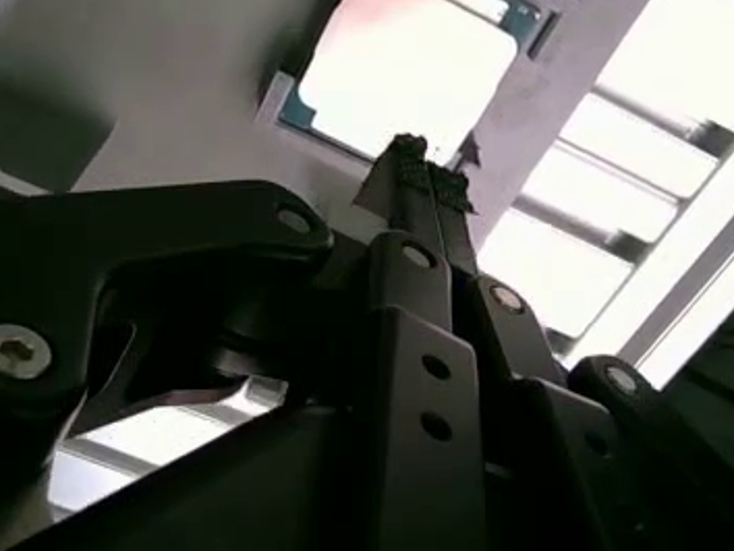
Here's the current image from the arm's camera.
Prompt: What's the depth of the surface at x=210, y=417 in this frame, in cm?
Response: 29.0

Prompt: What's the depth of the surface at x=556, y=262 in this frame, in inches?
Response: 9.9

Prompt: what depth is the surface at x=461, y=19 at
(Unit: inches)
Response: 7.5

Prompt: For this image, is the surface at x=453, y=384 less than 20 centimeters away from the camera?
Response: Yes

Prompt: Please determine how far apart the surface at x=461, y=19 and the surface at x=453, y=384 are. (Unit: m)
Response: 0.121

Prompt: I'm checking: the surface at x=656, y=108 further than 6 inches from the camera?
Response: Yes

